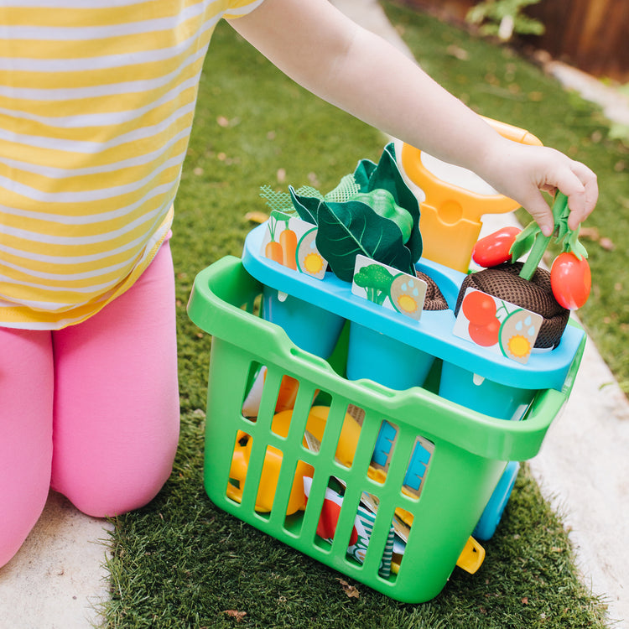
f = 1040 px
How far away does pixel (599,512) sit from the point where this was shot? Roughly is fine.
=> 101cm
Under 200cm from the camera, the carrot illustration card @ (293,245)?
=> yes
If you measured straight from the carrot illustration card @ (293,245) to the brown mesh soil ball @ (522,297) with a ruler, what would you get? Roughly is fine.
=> 19cm
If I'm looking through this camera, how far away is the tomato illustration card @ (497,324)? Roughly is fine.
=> 78cm
